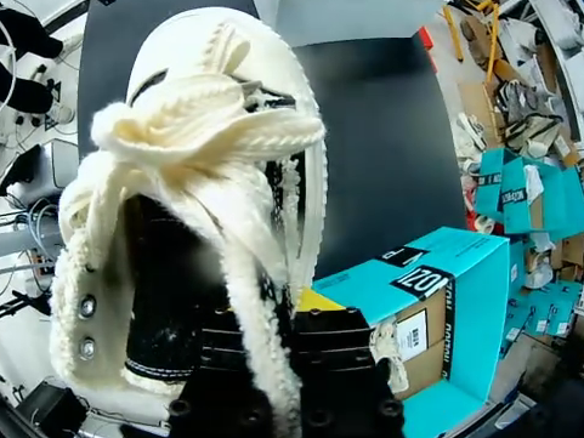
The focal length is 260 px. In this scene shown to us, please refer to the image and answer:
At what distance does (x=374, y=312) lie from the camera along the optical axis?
0.836 feet

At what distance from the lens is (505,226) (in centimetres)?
91.9

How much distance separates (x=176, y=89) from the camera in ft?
0.220

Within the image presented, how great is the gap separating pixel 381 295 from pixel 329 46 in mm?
395

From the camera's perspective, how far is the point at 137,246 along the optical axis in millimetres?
80

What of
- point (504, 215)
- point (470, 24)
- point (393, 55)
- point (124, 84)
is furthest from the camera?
point (470, 24)

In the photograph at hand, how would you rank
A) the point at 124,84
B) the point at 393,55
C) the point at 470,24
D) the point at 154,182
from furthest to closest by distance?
the point at 470,24 → the point at 393,55 → the point at 124,84 → the point at 154,182

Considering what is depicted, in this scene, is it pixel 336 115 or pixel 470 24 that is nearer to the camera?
pixel 336 115

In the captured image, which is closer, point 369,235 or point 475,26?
point 369,235

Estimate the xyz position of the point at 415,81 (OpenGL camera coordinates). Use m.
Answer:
(0.235, 0.251, -0.388)

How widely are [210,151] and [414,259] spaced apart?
0.349m

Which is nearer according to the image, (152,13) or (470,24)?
(152,13)

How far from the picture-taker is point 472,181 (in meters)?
1.160

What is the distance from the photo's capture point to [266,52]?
0.079m

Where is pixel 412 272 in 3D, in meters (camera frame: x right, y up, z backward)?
(0.157, -0.073, -0.306)

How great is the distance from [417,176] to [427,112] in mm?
128

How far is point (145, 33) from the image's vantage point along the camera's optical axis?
1.027 feet

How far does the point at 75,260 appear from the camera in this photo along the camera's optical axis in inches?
2.40

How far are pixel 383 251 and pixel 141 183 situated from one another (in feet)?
1.303

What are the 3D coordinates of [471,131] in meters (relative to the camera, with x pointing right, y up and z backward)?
(1.053, 0.479, -1.154)

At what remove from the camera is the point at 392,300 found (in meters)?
0.263

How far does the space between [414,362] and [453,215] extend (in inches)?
12.49

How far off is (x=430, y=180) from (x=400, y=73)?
0.204 m
